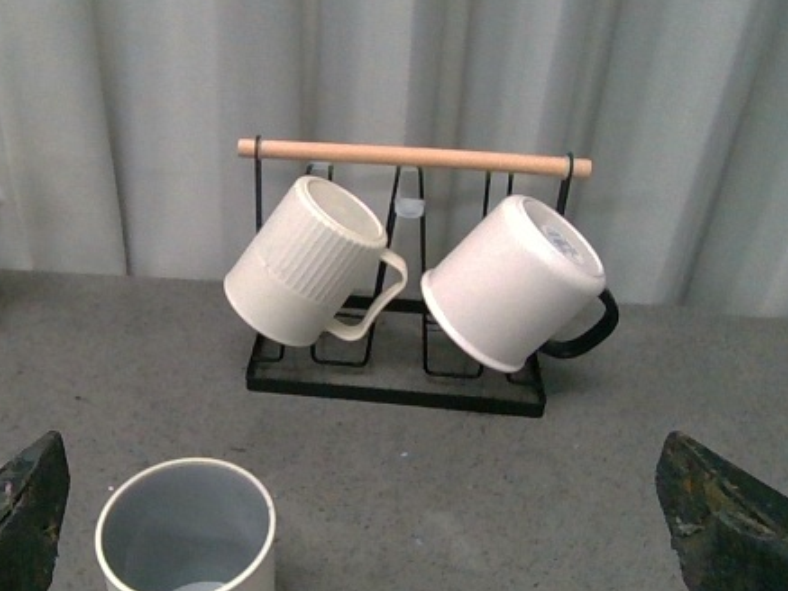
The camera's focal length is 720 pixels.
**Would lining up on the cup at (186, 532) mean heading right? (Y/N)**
N

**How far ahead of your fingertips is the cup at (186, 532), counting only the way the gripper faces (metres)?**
0.190 m

